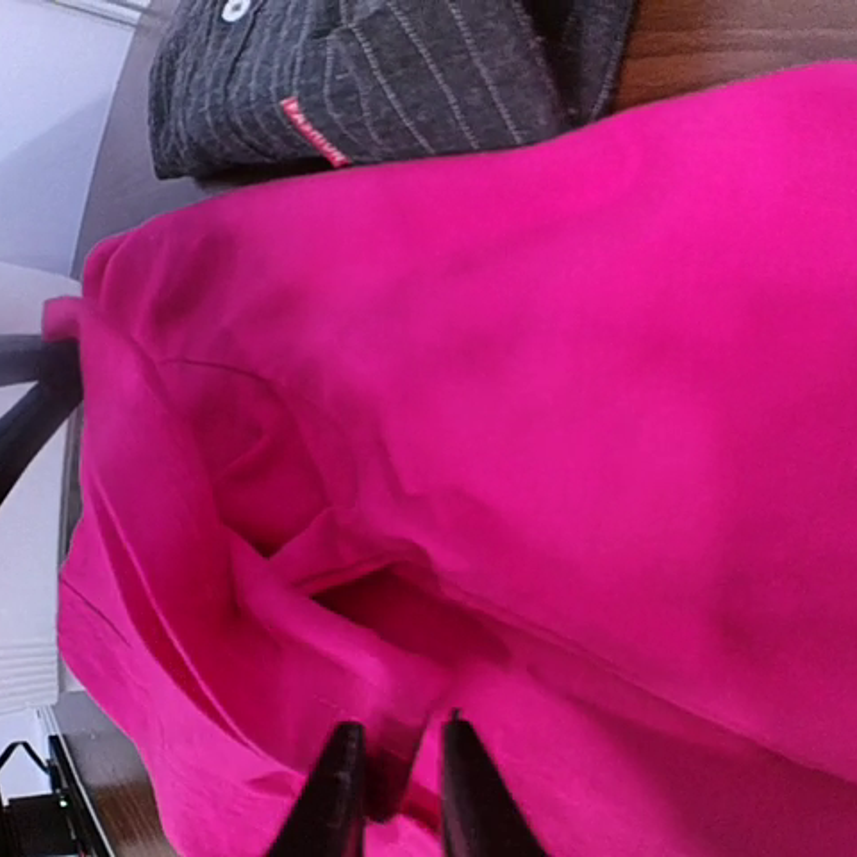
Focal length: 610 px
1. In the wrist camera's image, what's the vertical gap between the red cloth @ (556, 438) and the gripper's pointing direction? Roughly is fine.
Viewed through the wrist-mounted camera, the red cloth is displaced vertically from the gripper's boresight by 5 centimetres up.
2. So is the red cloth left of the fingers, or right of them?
Compared with the jaws, the red cloth is off to the right.
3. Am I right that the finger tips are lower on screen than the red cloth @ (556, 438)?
Yes.
